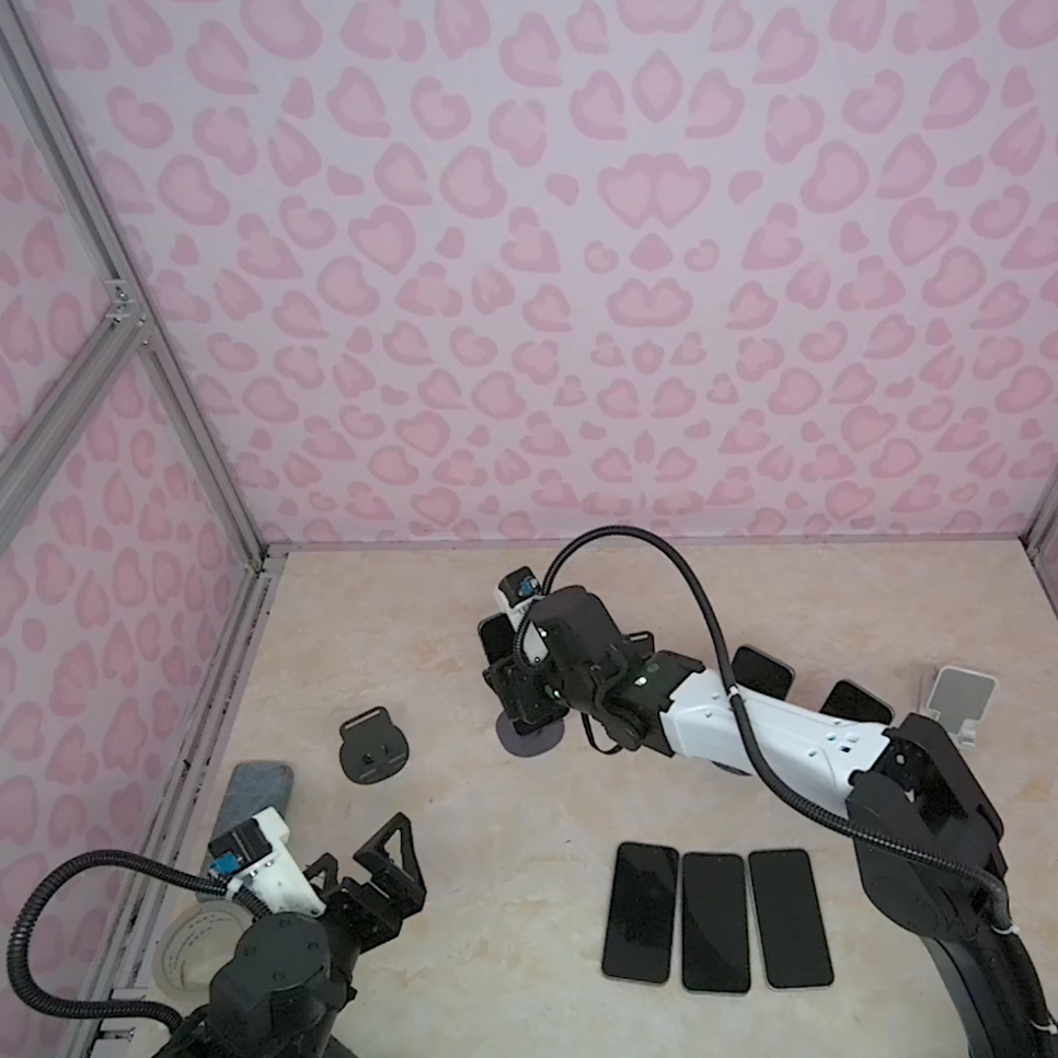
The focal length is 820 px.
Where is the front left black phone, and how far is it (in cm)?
(717, 880), 89.5 cm
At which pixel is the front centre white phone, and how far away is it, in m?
(794, 946), 0.848 m
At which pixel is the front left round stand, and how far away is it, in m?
(371, 750), 0.961 m
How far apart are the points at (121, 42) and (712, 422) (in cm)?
74.3
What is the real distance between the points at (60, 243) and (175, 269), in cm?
11.4
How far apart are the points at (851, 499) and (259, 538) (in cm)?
88.6
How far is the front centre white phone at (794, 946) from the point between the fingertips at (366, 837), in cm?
45.0
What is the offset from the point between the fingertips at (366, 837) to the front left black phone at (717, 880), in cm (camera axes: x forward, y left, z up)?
17.0, -33.5, -9.3
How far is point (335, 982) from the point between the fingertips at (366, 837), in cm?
15.1
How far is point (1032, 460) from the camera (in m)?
1.16
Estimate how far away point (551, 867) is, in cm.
91.5
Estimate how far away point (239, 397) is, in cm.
105.9
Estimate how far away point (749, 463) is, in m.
1.16
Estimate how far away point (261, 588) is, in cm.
120.3
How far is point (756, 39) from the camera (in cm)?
78.6
